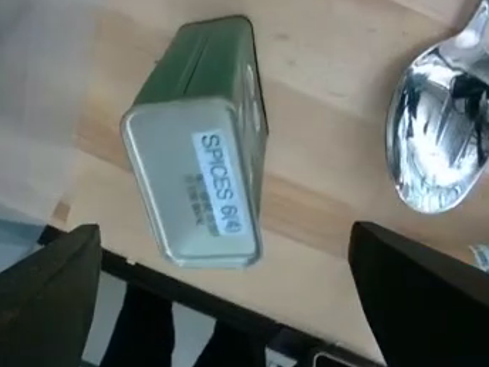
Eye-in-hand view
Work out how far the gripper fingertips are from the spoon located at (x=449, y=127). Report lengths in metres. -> 0.106
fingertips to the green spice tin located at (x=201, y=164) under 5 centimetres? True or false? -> true
